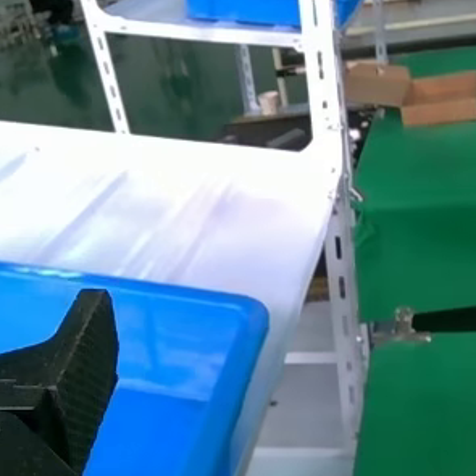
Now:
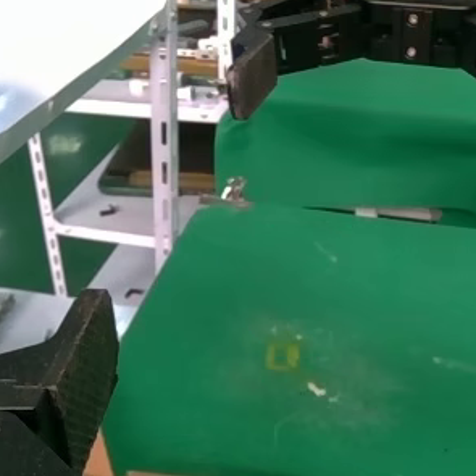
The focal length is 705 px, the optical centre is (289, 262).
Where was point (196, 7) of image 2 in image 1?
[283, 115]
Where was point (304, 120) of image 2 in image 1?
[434, 222]
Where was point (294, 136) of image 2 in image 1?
[426, 239]
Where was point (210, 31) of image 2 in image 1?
[306, 138]
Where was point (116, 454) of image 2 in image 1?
out of view
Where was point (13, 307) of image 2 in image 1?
out of view
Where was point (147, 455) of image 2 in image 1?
out of view
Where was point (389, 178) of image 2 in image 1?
out of view
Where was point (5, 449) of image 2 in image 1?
on the gripper
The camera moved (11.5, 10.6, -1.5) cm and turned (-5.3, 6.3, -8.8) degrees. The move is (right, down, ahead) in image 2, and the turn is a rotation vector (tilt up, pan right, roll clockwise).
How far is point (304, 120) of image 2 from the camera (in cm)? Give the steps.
Match in image 1: (434, 222)
Lens distortion: small
With the camera's turn undone = (434, 222) rotated by (5.3, -6.3, 8.8) degrees = (365, 174)
Parallax in x = 365 - 304 = 61 px
Pixels from centre = 365 - 289 = 76 px
Depth = (focal length * move right - pixels from centre * move ahead) / parallax = (705 * 11.5 - 76 * (-1.5)) / 61 = (8107.5 - (-114)) / 61 = 8221.5 / 61 = 134.8 cm
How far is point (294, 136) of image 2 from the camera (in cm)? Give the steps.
Match in image 1: (426, 239)
Lens distortion: small
With the camera's turn undone = (426, 239) rotated by (5.3, -6.3, 8.8) degrees = (355, 190)
Parallax in x = 355 - 294 = 61 px
Pixels from centre = 355 - 289 = 66 px
Depth = (focal length * move right - pixels from centre * move ahead) / parallax = (705 * 11.5 - 66 * (-1.5)) / 61 = (8107.5 - (-99)) / 61 = 8206.5 / 61 = 134.5 cm
